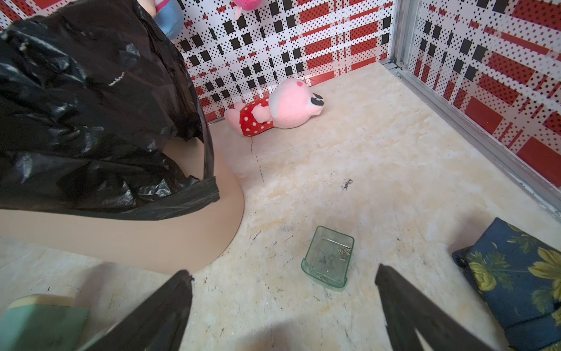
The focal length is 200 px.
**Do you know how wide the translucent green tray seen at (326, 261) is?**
2.2 inches

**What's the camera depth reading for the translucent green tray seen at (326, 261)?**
10.8 inches

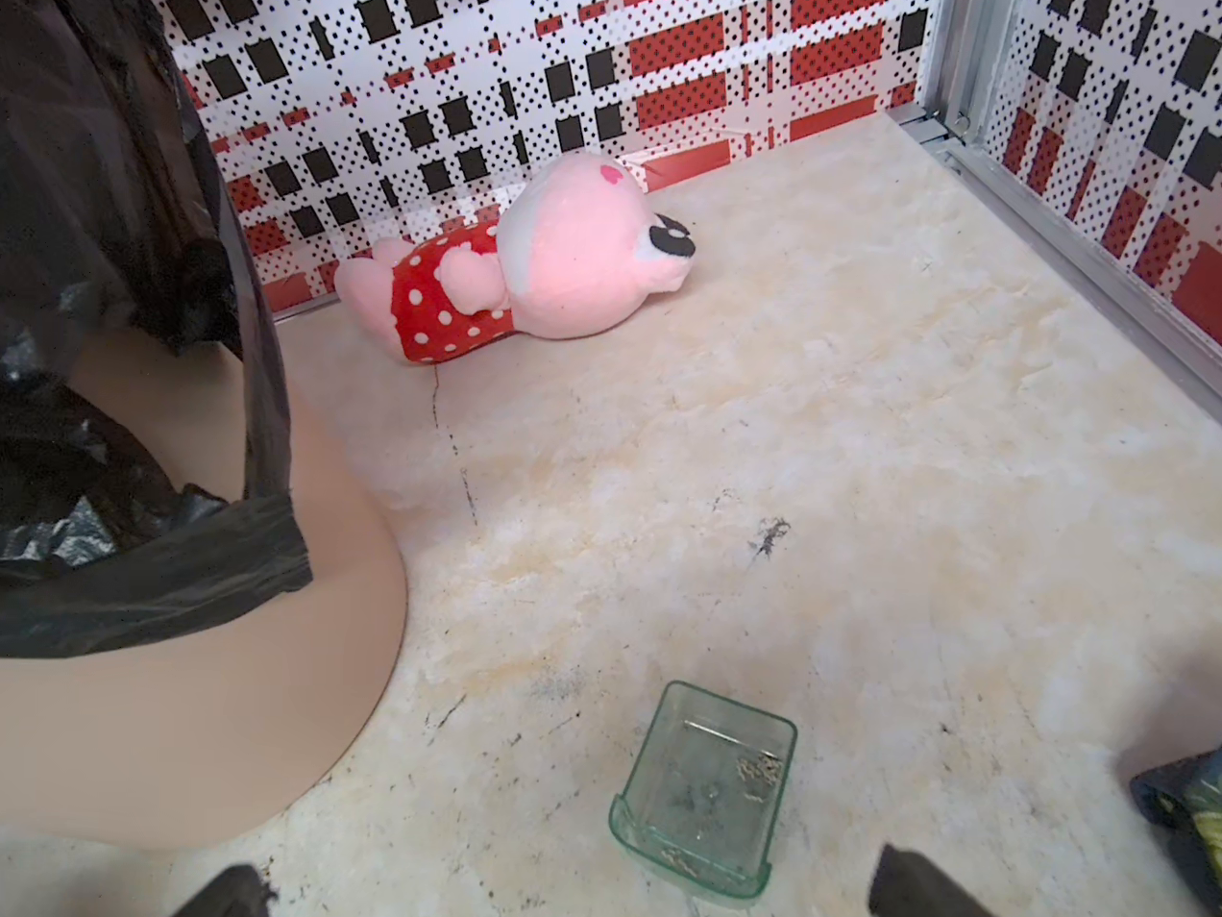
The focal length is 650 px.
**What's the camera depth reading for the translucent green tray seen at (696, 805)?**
10.1 inches

